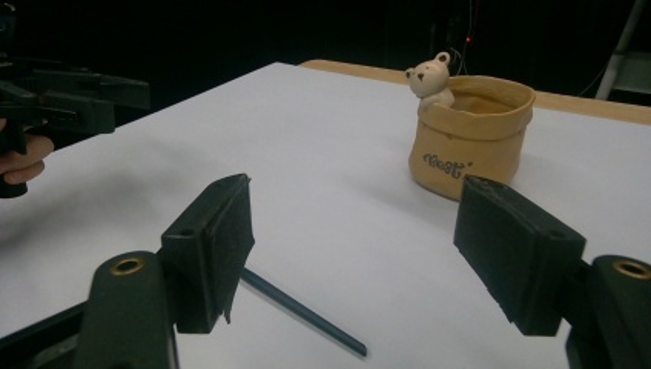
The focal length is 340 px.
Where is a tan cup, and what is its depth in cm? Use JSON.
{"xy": [470, 132], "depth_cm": 22.3}
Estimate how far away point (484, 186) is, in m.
0.088
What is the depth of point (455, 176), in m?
0.247
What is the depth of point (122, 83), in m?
0.286
